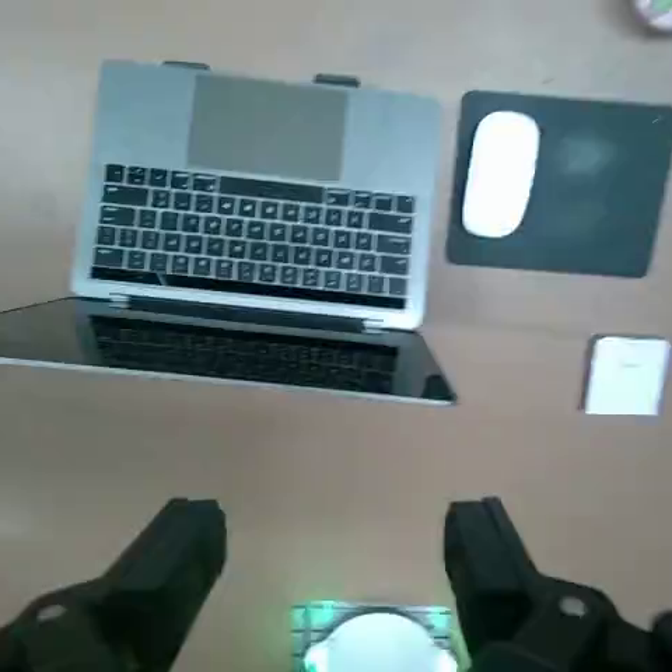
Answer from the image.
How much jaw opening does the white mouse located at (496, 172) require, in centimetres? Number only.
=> 6.1
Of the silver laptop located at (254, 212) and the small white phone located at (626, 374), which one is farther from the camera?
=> small white phone
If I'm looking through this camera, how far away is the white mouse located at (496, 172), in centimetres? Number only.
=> 49.8
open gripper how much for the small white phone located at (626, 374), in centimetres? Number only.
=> 8.4
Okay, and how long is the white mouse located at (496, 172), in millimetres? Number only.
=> 114
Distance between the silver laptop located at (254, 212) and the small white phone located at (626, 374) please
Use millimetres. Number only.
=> 408
